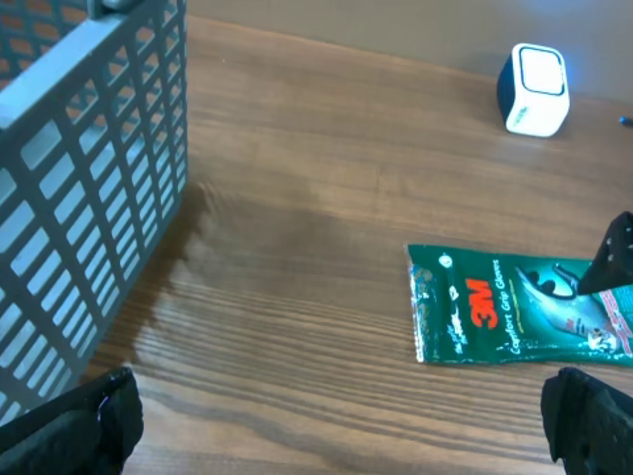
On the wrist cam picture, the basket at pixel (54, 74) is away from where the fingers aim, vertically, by 53mm up.
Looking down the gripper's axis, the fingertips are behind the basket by 152mm.
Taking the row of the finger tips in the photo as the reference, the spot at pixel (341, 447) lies below it.
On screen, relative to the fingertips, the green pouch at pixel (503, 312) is higher.
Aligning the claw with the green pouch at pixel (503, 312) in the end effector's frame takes 167mm right and 201mm down.
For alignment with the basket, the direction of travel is left.
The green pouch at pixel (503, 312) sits 403mm from the gripper's fingertips.
